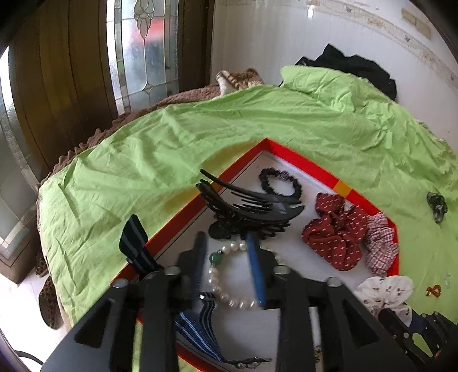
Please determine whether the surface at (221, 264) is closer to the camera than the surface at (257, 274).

No.

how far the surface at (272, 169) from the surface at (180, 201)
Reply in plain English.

Just about 13.0 centimetres.

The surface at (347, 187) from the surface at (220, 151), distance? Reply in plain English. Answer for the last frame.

Just about 19.5 centimetres.

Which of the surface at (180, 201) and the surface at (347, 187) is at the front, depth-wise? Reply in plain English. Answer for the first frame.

The surface at (180, 201) is the nearer one.

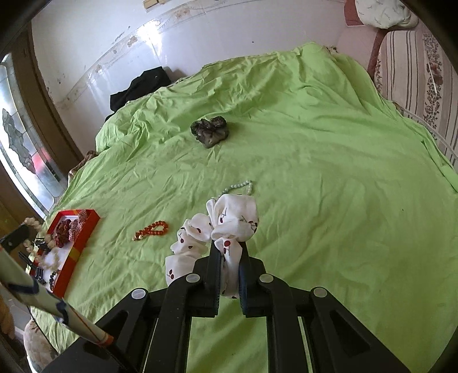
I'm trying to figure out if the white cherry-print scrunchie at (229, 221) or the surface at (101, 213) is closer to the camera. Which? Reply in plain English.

Should be the white cherry-print scrunchie at (229, 221).

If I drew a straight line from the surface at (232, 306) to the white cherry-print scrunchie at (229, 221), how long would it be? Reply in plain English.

Looks like 11.3 centimetres.

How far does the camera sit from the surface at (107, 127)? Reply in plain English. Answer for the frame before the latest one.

It's 60.4 centimetres away.

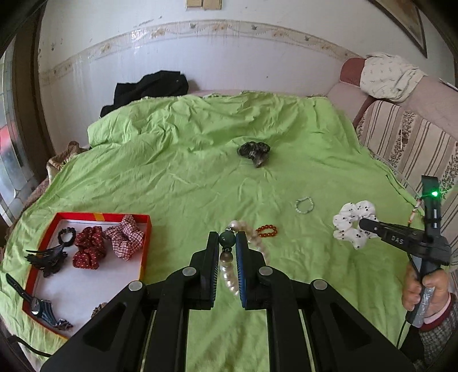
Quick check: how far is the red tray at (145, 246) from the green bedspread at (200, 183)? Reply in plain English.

About 22.7 centimetres.

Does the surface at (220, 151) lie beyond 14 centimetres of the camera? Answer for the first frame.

Yes.

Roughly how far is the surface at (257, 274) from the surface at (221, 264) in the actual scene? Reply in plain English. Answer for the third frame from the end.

My estimate is 8.1 centimetres.

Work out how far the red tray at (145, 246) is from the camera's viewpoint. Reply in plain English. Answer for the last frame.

Estimated at 26.6 centimetres.

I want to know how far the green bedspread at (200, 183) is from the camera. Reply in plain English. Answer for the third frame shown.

44.9 centimetres from the camera.

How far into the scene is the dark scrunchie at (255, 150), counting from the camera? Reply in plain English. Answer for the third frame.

Depth: 51.1 centimetres.

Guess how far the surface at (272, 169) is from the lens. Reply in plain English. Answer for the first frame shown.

23.5 centimetres.

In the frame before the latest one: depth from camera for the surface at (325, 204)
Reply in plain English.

About 21.2 centimetres from the camera.

